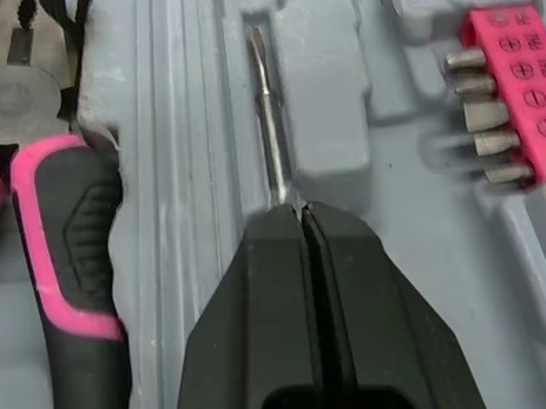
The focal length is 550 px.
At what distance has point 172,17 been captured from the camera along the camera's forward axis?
0.131 m

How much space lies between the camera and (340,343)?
0.208 feet

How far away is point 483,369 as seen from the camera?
10.5 centimetres

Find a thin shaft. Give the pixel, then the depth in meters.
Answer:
(268, 126), 0.122 meters

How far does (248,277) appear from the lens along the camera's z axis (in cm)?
7.5

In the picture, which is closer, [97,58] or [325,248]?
[325,248]

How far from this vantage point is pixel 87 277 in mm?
102

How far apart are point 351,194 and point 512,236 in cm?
3.2

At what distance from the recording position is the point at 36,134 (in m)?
0.116

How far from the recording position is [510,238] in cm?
10.8

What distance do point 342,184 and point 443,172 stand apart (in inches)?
0.96

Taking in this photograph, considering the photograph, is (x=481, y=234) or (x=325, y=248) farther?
(x=481, y=234)

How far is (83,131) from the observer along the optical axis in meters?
0.120

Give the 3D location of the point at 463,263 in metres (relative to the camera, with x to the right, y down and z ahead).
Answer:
(0.039, 0.012, 0.114)

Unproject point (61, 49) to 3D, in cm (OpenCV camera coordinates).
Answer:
(-5.0, -3.7, 12.6)

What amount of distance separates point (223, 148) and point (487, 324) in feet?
0.208

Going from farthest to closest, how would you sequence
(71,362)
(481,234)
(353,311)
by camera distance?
(481,234)
(71,362)
(353,311)

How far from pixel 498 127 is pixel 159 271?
79 millimetres
